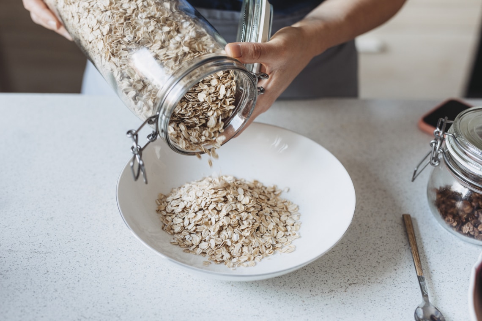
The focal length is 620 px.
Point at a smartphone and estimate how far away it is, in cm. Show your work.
Pixel: (442, 112)
Opposite edges: (419, 127), (464, 101)
Size in the image = sqrt((464 - 419)**2 + (127 - 101)**2) = 52 px
True size ~ 6.0 cm
Distance = focal length * true size / size in the image = 620 * 6.0 / 52 = 71.5 cm
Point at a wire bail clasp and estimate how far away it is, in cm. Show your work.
Pixel: (138, 149)
Opposite edges: (134, 180), (149, 117)
Size in the image = sqrt((149 - 134)**2 + (180 - 117)**2) = 65 px
True size ~ 5.2 cm
Distance = focal length * true size / size in the image = 620 * 5.2 / 65 = 49.6 cm
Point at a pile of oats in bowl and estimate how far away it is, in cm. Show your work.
Pixel: (230, 220)
Opposite edges: (157, 211), (299, 227)
Size in the image = sqrt((299 - 157)**2 + (227 - 211)**2) = 143 px
True size ~ 12.8 cm
Distance = focal length * true size / size in the image = 620 * 12.8 / 143 = 55.5 cm
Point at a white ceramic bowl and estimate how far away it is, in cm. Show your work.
Pixel: (248, 163)
Opposite edges: (117, 198), (354, 192)
Size in the image = sqrt((354 - 117)**2 + (198 - 192)**2) = 237 px
True size ~ 22.8 cm
Distance = focal length * true size / size in the image = 620 * 22.8 / 237 = 59.6 cm
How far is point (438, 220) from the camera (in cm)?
57.0
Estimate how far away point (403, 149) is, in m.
0.674
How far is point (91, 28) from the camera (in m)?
0.523
